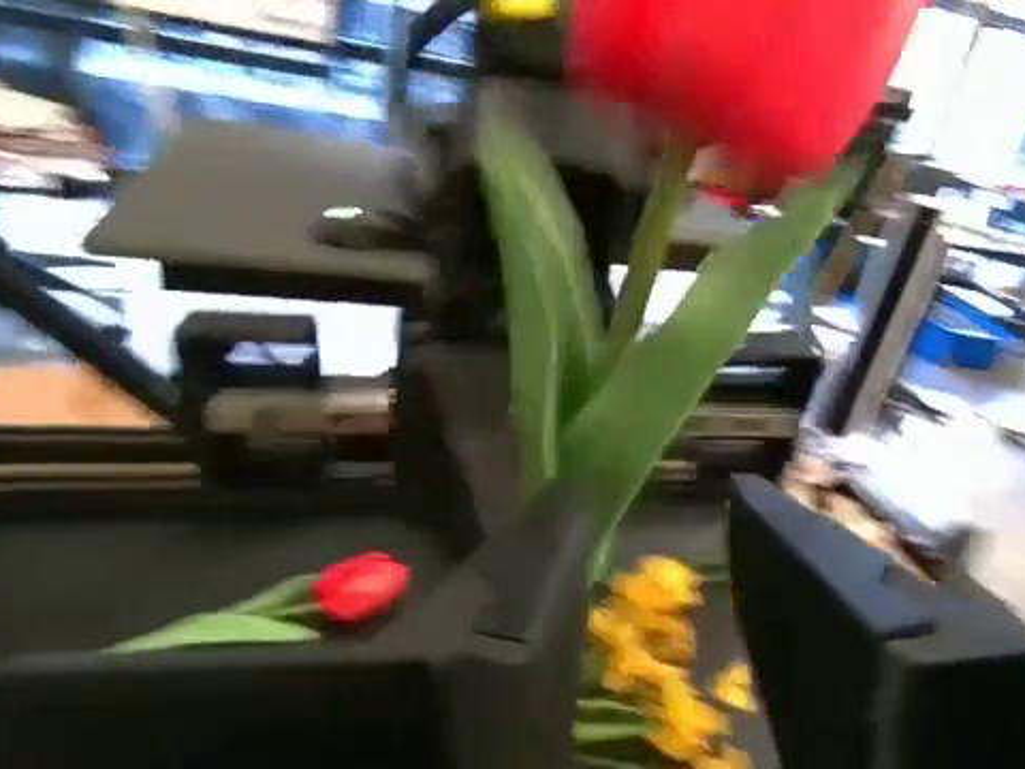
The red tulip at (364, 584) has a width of 0.04 m.
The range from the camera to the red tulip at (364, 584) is 0.42 m.
